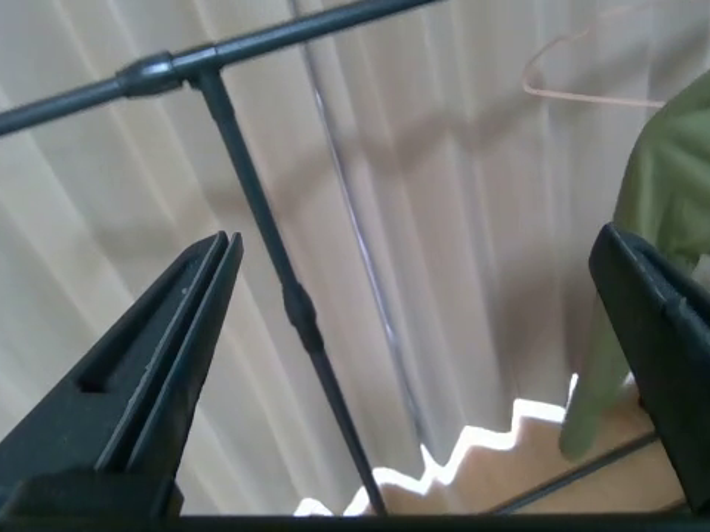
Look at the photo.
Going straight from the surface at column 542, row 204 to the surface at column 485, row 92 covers 0.245 meters.
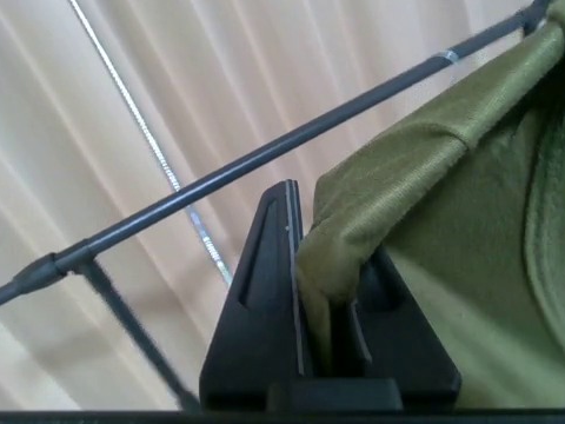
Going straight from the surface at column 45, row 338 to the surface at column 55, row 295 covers 0.086 meters.
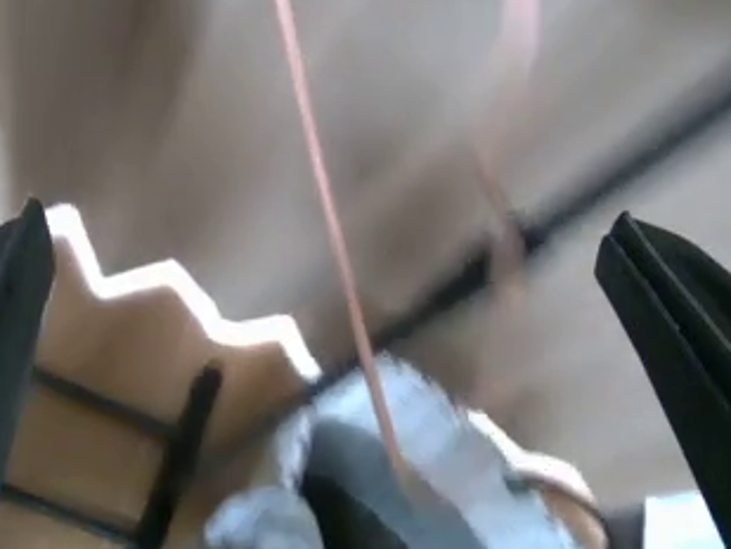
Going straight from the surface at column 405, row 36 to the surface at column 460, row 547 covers 0.609 meters.
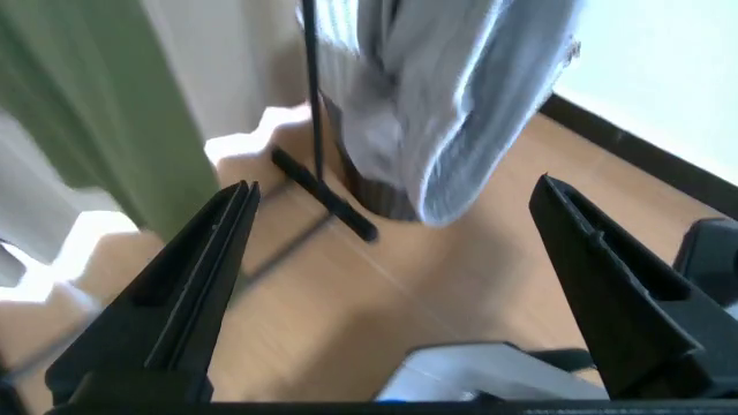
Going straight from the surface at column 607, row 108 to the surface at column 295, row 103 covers 0.975 meters.
